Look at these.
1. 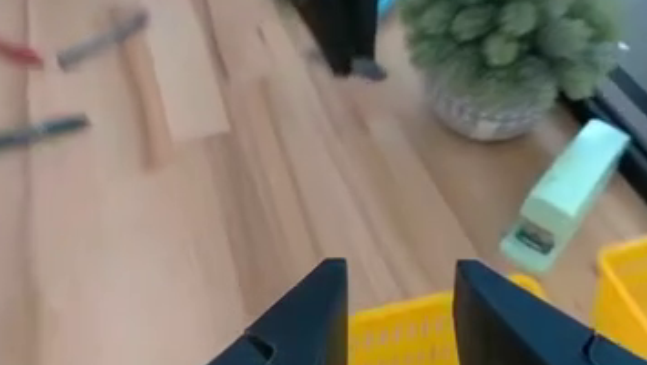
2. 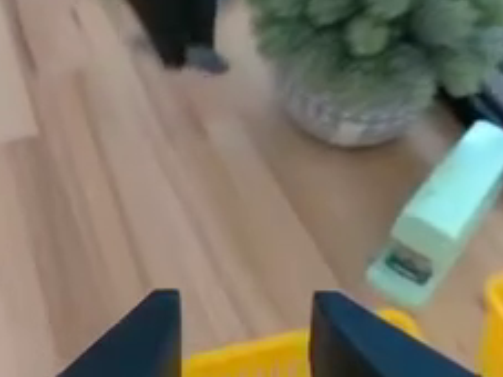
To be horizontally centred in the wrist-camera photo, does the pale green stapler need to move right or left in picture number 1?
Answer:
left
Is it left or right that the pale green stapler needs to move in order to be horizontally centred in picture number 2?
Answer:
left
